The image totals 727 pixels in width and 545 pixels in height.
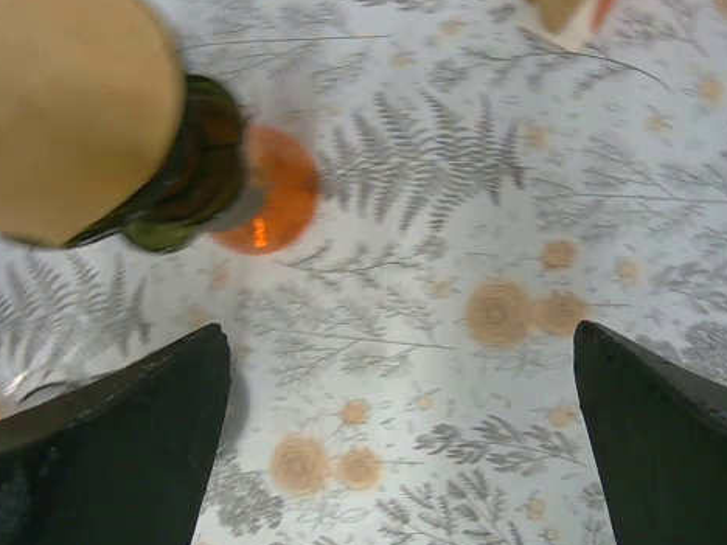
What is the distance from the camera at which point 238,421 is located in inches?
17.10

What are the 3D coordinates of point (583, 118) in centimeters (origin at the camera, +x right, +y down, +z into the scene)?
(14.7, -10.3, 39.5)

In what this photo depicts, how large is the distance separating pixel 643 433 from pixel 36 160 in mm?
214

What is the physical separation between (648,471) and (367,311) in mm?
320

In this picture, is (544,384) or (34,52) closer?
(34,52)

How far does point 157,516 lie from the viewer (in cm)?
11.0

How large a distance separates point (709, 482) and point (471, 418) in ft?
1.082

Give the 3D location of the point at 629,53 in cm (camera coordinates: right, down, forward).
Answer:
(17.7, -14.6, 39.0)

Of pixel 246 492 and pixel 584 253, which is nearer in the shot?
pixel 584 253

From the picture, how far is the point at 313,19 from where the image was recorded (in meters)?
0.433

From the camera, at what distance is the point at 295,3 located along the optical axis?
0.436m

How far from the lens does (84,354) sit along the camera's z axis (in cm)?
45.9

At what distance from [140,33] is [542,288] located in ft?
0.927

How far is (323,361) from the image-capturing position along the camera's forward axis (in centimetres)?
42.4

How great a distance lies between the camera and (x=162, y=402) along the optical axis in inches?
4.38

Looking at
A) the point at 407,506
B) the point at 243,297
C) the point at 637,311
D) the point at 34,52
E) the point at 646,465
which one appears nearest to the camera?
the point at 646,465

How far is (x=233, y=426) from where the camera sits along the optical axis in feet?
1.427

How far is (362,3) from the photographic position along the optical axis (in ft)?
1.400

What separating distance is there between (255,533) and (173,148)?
309 millimetres

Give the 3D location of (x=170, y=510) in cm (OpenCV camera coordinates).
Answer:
(-3.6, 4.4, 11.5)

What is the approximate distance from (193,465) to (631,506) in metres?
0.086

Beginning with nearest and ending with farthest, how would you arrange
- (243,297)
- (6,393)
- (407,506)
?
(407,506), (243,297), (6,393)

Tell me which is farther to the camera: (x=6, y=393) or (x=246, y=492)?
(x=6, y=393)
